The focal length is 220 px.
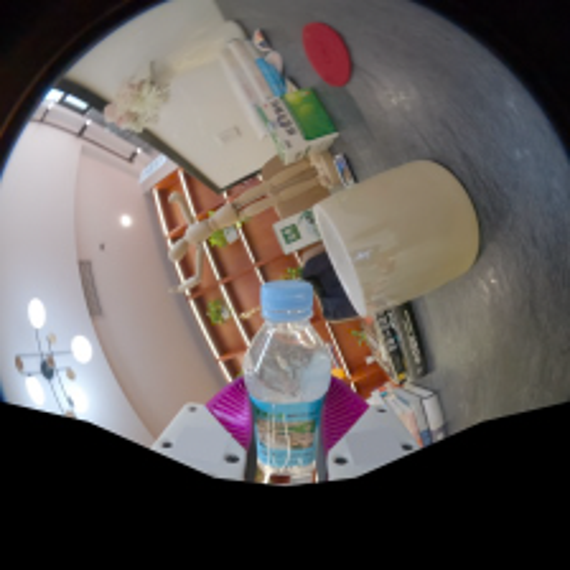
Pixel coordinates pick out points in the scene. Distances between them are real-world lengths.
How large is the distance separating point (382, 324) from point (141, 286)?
2171 millimetres

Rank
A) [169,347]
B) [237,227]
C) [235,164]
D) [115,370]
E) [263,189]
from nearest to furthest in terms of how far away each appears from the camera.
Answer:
1. [263,189]
2. [235,164]
3. [115,370]
4. [169,347]
5. [237,227]

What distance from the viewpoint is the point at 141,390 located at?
4.421 feet

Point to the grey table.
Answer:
[472, 115]

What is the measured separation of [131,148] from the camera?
1870mm

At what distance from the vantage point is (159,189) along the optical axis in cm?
236.8

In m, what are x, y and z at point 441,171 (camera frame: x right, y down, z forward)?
(0.092, -0.067, 0.094)

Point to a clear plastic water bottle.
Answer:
[288, 382]

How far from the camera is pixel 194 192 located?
2368mm

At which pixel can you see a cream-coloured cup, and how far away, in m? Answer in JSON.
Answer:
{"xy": [408, 230], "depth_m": 0.095}

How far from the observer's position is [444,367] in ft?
0.657

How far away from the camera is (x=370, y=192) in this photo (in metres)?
0.106

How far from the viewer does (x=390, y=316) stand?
0.288 metres

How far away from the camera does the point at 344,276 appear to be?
0.535 feet

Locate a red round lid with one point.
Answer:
[329,49]

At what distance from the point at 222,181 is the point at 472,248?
1.286 m

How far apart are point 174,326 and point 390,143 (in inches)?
93.17

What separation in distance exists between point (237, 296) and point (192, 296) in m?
0.533

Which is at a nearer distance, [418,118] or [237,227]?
[418,118]

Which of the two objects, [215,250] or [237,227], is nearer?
[237,227]

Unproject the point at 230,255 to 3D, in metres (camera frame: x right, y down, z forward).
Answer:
(-0.631, -0.315, 2.437)
